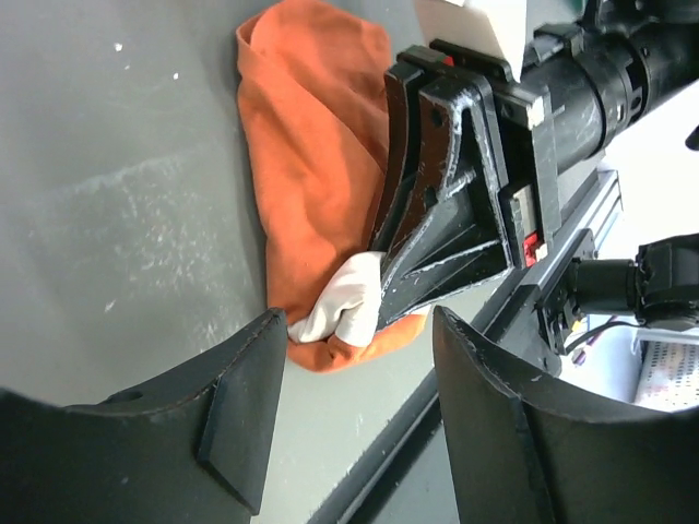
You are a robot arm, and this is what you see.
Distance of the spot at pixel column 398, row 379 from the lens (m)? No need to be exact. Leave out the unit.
0.27
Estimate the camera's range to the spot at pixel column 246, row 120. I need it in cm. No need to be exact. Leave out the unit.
19
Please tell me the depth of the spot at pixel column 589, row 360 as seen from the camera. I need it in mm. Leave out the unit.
561
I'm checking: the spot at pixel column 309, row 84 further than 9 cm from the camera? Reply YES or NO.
YES
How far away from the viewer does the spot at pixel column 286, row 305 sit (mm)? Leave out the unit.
194
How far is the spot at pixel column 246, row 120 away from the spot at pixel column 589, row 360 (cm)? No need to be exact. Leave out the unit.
55
